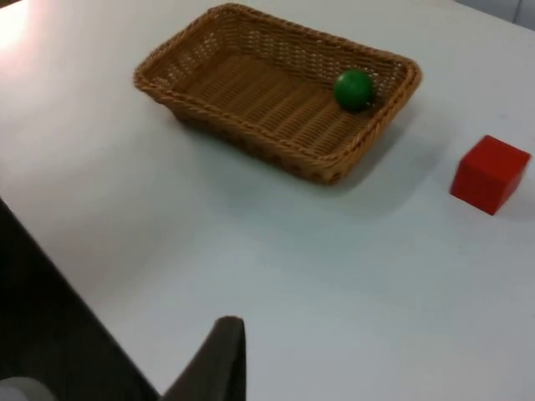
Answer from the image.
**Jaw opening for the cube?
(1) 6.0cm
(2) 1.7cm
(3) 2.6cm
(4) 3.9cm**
(1) 6.0cm

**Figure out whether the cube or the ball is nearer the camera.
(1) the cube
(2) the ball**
(1) the cube

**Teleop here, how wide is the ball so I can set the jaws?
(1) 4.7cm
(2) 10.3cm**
(1) 4.7cm

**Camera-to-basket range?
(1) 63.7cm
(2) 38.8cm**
(1) 63.7cm

